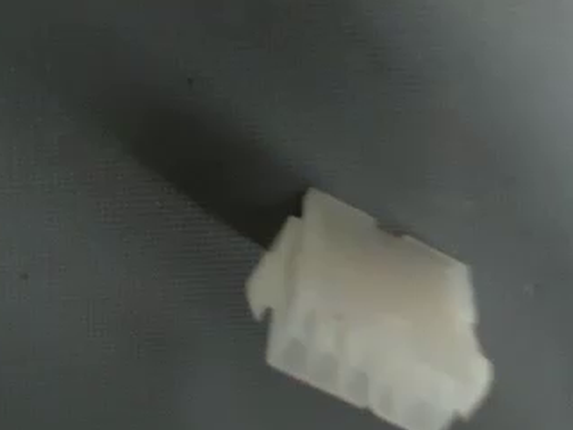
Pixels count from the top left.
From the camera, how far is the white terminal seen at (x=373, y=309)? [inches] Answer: About 4.9 in.
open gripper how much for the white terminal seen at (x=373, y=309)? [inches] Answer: About 1.2 in.
